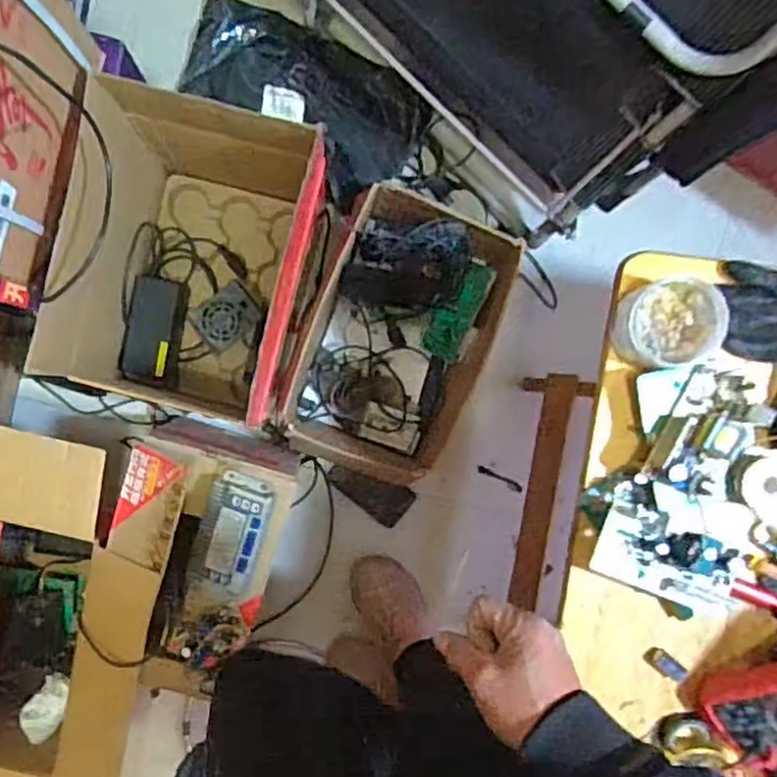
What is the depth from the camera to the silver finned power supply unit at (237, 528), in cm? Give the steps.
Opposite edges: (251, 477), (215, 598)
Real size parallel to the image plane ~ 17.8 cm
Apparent size = sqrt((251 - 215)**2 + (598 - 477)**2) = 126 px
Focal length ~ 700 px
Depth = focal length * real size / apparent size = 700 * 17.8 / 126 = 98.9 cm
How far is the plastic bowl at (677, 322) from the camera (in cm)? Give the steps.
Opposite edges: (612, 322), (729, 322)
Real size parallel to the image plane ~ 11.1 cm
Apparent size = 729 - 612 = 117 px
Depth = focal length * real size / apparent size = 700 * 11.1 / 117 = 66.4 cm
